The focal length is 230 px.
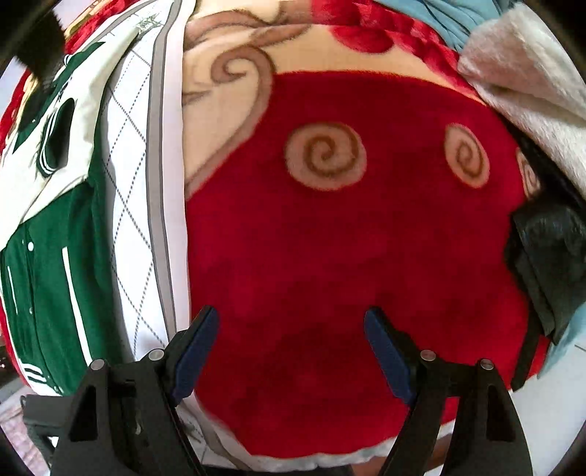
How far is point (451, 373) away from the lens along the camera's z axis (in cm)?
5.6

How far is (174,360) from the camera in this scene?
0.215ft

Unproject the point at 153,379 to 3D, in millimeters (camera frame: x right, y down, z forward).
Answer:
(-48, 44, 54)

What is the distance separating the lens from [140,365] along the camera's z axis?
0.06 meters

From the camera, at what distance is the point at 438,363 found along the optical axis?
62 mm

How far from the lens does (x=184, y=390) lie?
62 mm

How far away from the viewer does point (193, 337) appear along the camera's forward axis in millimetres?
81

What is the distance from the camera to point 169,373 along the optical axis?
0.198 ft

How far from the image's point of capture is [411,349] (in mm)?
72

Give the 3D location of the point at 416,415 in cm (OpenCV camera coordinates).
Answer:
(3.4, 4.6, 4.2)

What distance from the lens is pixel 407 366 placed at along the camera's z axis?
64 millimetres
